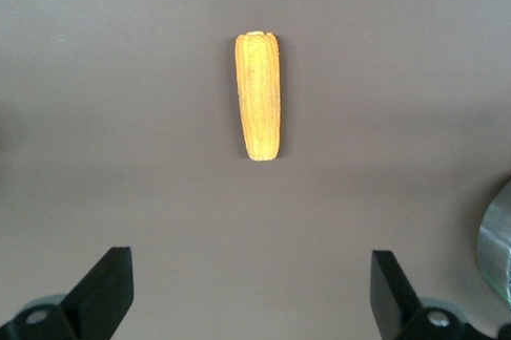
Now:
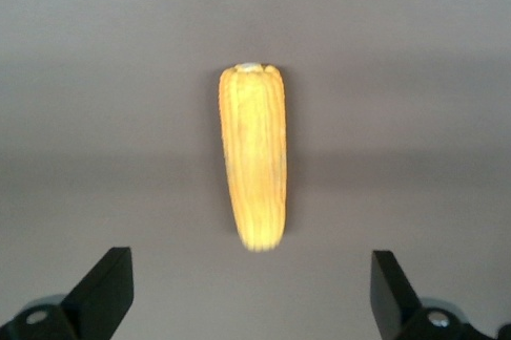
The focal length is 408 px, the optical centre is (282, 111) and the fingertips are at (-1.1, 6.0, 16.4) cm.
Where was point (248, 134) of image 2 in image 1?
[254, 75]
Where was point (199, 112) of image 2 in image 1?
[220, 67]
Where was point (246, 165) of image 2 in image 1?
[253, 97]
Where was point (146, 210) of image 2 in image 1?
[180, 138]
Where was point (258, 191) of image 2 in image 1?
[261, 116]
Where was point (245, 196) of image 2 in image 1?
[252, 119]
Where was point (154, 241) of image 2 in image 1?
[184, 161]
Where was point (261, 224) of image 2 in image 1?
[263, 139]
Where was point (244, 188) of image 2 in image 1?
[251, 113]
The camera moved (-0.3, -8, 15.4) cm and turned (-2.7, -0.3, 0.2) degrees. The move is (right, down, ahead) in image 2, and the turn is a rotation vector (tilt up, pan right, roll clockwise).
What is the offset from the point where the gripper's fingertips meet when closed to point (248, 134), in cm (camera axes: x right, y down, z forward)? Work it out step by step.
Match in image 1: (254, 75)
Lens distortion: small
With the camera's turn undone = (254, 75) rotated by (2.7, 0.3, -0.2) degrees = (256, 56)
Shift in y = 56 - 134 = -78 px
Pixels from centre = 56 - 111 = -55 px
Depth = (focal length × move down - pixels from centre × move ahead) / shift = (408 × (-8) - (-55) × 15.4) / (-78) = (-3264 - (-847)) / (-78) = -2417 / (-78) = 31.0 cm
Right of the camera = (x - centre x) × depth / focal length = (248 - 282) × 31.0 / 408 = -2.6 cm
Down from the camera = (y - centre y) × depth / focal length = (134 - 111) × 31.0 / 408 = 1.7 cm
From the fingertips = (right, down, depth) - fingertips = (-2.6, 1.7, 31.0) - (-1.1, 6.0, 16.4) = (-1.5, -4.3, 14.6) cm
If I closed now, would that point be between the fingertips? no
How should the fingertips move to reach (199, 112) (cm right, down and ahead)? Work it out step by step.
Match in image 1: (220, 67)
Lens distortion: small
With the camera's turn undone = (220, 67) rotated by (2.7, 0.3, -0.2) degrees = (222, 48)
Shift in y = 48 - 112 = -64 px
Pixels from centre = 48 - 111 = -63 px
Depth = (focal length × move down - pixels from centre × move ahead) / shift = (408 × (-8) - (-63) × 15.4) / (-64) = (-3264 - (-970.2)) / (-64) = -2293.8 / (-64) = 35.8 cm
Right of the camera = (x - centre x) × depth / focal length = (199 - 282) × 35.8 / 408 = -7.3 cm
Down from the camera = (y - centre y) × depth / focal length = (112 - 111) × 35.8 / 408 = 0.1 cm
From the fingertips = (right, down, depth) - fingertips = (-7.3, 0.1, 35.8) - (-1.1, 6.0, 16.4) = (-6.2, -5.9, 19.4) cm
If I closed now, would that point be between the fingertips? no
